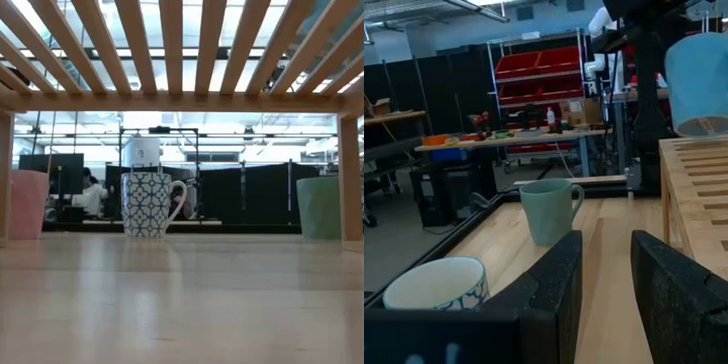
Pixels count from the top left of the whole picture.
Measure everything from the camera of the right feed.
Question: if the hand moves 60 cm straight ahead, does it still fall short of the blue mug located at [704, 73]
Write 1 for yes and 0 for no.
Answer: 0

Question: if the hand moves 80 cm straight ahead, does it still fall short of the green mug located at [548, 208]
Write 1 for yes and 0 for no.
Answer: 0

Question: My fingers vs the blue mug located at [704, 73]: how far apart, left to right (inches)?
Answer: Just about 5.0 in to the right.

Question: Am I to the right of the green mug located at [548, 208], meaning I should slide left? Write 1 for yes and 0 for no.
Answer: 1

